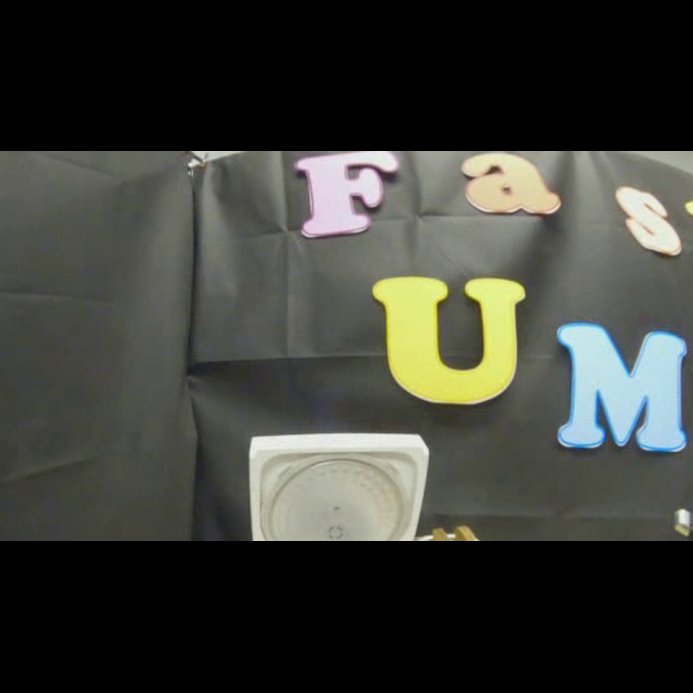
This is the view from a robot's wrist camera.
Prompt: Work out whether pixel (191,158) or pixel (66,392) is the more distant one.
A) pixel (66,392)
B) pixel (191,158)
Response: B

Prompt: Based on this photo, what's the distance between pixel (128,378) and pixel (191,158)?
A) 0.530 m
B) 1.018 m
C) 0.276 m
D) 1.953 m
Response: B

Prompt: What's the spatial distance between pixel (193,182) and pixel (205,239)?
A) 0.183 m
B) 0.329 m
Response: B

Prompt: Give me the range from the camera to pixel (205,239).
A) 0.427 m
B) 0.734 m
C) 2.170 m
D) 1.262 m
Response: D

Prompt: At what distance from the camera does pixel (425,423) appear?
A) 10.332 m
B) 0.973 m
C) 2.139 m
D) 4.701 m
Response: B

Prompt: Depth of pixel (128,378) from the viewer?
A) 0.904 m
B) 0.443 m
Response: A

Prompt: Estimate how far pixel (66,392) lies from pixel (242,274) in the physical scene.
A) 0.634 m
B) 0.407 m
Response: A

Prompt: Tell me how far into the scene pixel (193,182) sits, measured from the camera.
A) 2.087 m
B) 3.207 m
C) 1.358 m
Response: C

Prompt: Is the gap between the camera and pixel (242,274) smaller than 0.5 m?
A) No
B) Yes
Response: A

